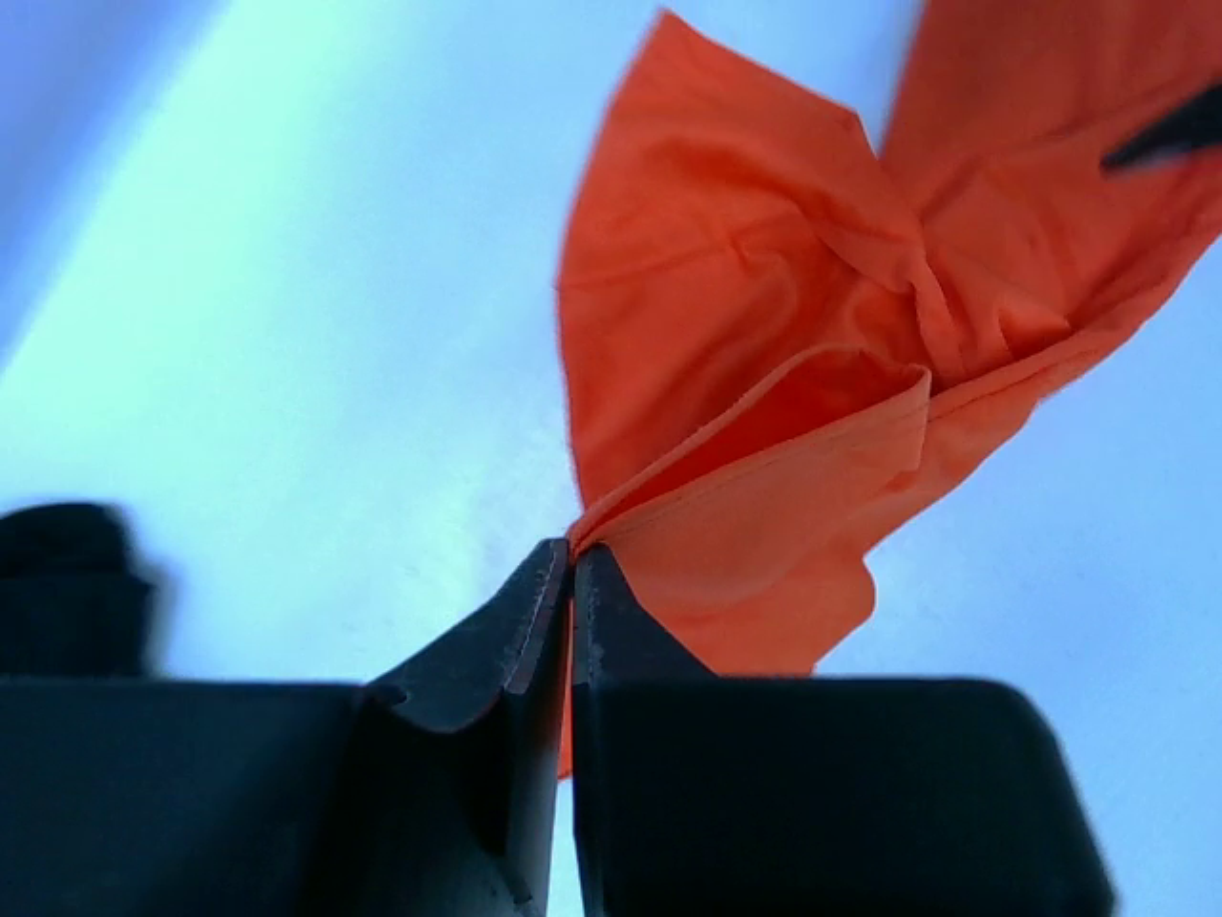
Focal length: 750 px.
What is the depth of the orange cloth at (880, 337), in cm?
34.0
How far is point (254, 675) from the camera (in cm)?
39.6
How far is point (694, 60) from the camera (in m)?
0.348
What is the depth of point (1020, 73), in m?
0.334
